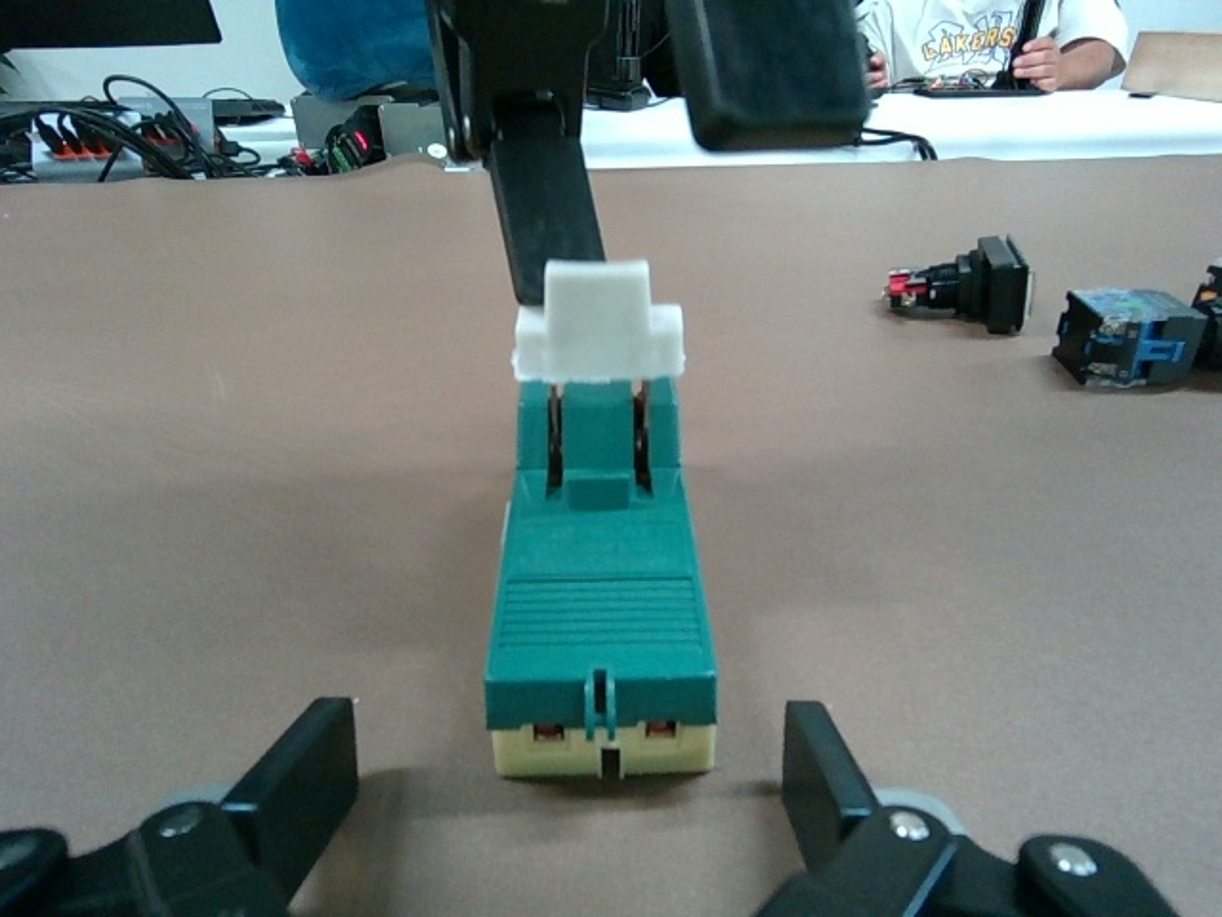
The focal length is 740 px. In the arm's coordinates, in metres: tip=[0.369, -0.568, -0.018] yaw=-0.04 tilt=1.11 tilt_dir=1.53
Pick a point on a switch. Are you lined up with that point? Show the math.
Switch: pixel (602, 612)
Spot straight below the gripper: (570, 746)
Gap right in the image ≈ 0.008 m
Gap up in the image ≈ 0.002 m
Image right, in the arm's axes = (cos(yaw), sin(yaw)) = (cos(-0.04), sin(-0.04)) = (0.999, -0.040)
Image up, in the arm's axes = (-sin(yaw), cos(yaw)) = (0.040, 0.999)
Move = gap right × image right + gap up × image up = 0.008 × (0.999, -0.040) + 0.002 × (0.040, 0.999) = (0.008, 0.002) m
New position = tip + move = (0.369, -0.568) + (0.008, 0.002) = (0.377, -0.566) m
Distance to move = √(0.008² + 0.002²) = 0.008 m
Lined up (within 0.02 m)? 0.008 < 0.02, so yes
